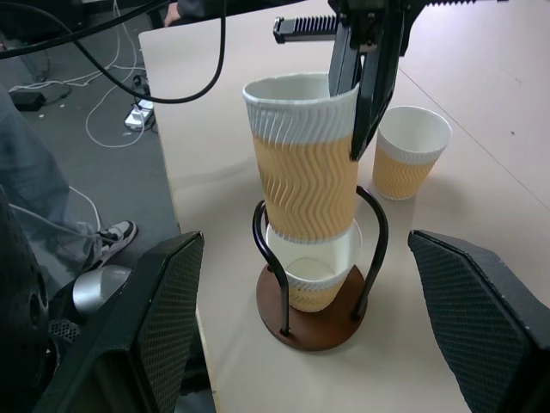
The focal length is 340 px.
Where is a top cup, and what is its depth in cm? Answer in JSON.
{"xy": [302, 126], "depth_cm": 16.4}
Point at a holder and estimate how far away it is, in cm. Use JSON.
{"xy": [321, 330], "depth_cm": 30.0}
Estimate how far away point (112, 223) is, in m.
1.35
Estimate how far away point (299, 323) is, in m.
0.30
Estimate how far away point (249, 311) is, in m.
0.32
